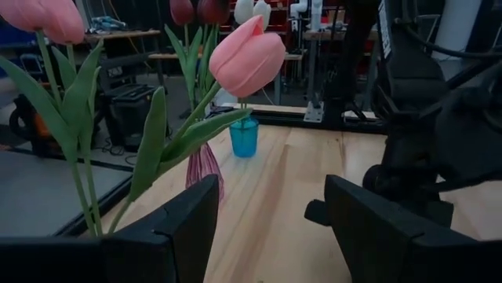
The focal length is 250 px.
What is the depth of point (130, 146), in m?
2.370
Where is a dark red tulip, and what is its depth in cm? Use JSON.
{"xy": [215, 14], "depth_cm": 31.9}
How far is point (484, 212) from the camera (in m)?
0.399
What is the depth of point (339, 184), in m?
0.095
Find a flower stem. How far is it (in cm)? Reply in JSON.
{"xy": [41, 38], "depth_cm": 20.7}
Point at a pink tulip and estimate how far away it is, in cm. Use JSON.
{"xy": [246, 60], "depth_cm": 14.3}
